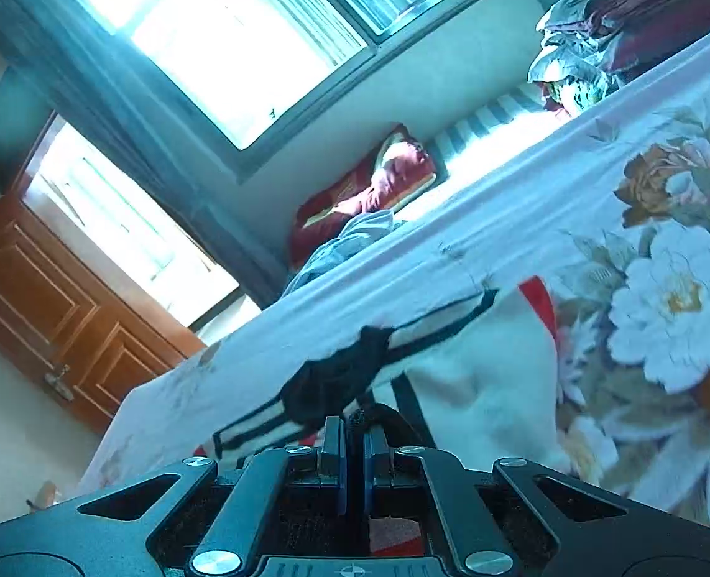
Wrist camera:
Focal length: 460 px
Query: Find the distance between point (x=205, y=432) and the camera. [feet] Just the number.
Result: 2.1
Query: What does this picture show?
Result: A gripper is over a bed with a floral sheet, holding or touching a white, black and red garment, with a window, curtain and wooden door in the background.
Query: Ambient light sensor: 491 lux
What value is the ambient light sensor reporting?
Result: 491 lux
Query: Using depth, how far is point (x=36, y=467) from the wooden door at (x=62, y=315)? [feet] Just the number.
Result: 2.8
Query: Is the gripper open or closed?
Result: Closed or nearly closed
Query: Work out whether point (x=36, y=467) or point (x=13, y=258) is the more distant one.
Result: point (x=13, y=258)
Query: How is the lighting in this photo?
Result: Bright daylight from the window leaves it overexposed, and the picture has a bluish tint.
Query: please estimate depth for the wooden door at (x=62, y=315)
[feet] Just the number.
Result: 7.2
